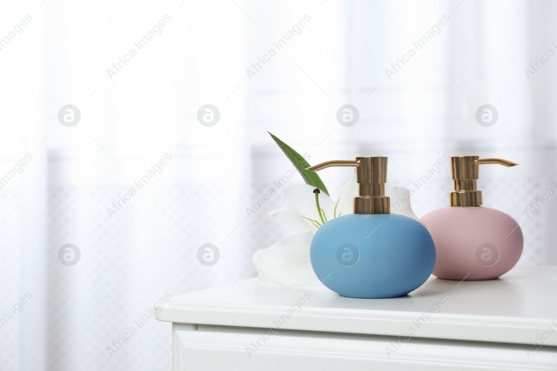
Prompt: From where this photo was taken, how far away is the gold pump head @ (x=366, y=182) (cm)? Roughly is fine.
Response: 67 cm

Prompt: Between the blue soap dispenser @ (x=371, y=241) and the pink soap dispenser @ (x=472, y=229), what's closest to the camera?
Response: The blue soap dispenser

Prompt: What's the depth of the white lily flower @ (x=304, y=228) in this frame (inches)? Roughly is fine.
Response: 30 in

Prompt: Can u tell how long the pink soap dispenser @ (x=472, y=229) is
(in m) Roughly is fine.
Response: 0.13 m

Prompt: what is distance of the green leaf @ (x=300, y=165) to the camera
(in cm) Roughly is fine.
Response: 77 cm

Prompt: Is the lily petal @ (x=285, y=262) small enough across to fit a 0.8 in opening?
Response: Nope

